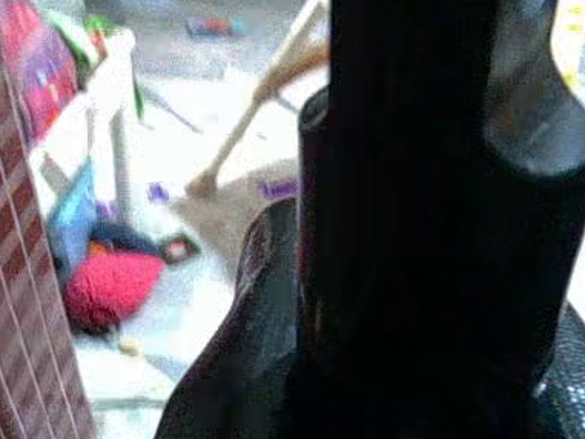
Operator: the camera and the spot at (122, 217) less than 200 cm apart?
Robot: yes
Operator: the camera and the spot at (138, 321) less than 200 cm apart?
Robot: yes
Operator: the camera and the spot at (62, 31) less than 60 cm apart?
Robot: no
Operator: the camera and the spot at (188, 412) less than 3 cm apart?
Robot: no
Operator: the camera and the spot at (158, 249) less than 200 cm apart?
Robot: yes
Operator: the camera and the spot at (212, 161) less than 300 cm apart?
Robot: yes
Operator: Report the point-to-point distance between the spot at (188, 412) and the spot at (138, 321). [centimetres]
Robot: 104.4 cm
